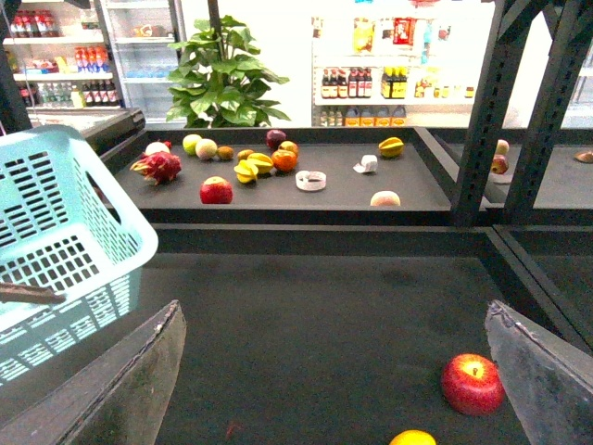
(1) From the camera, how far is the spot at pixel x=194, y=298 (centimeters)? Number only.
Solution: 73.5
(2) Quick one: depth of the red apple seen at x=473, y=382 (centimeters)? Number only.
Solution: 49.4
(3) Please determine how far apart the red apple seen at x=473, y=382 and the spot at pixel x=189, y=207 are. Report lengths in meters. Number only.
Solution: 0.723
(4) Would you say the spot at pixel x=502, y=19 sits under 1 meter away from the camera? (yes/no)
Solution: yes
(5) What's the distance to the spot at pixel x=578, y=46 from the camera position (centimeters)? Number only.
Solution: 66.5
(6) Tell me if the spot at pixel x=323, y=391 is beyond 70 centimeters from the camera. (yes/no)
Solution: no
